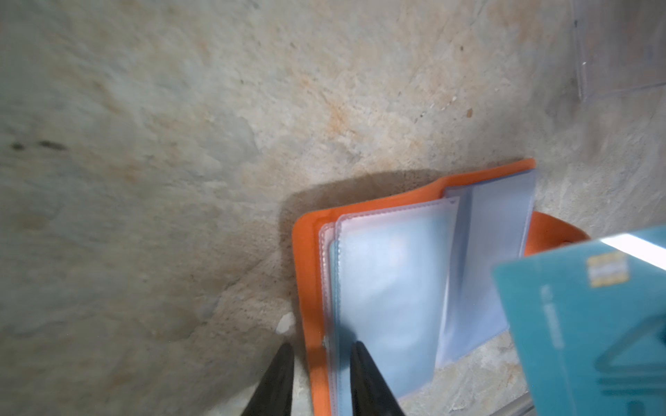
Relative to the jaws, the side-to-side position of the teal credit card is eight centimetres to the right.
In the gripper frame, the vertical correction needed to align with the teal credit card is four centimetres up.
